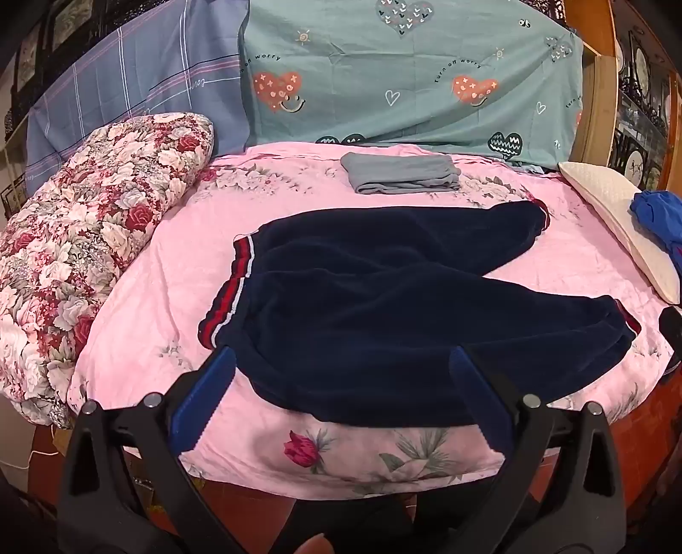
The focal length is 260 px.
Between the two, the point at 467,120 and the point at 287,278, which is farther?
the point at 467,120

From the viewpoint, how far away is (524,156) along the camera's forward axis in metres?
0.699

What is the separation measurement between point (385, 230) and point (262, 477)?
35.1cm

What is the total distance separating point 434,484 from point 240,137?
0.862m

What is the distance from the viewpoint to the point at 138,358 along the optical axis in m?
0.227

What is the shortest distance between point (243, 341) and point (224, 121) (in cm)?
72.0

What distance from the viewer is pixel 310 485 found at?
0.155 metres

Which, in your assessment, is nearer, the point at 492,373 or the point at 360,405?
the point at 492,373

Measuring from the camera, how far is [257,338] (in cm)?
23.2

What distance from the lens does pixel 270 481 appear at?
15.6 centimetres

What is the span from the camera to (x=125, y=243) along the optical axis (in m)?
0.348

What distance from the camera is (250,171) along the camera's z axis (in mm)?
636

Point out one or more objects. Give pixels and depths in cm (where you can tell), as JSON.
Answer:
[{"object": "rolled floral quilt", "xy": [86, 238]}, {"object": "pink floral bed cover", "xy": [144, 341], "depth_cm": 24.7}, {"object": "folded grey garment", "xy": [400, 172], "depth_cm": 55.3}]

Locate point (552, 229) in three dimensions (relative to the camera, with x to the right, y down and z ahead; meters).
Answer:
(0.492, -0.095, 0.456)

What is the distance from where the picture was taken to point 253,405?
0.198m

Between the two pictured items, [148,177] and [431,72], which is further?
[431,72]

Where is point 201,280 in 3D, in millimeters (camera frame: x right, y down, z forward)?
(-200, 14, 340)

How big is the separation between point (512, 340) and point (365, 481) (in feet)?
0.630
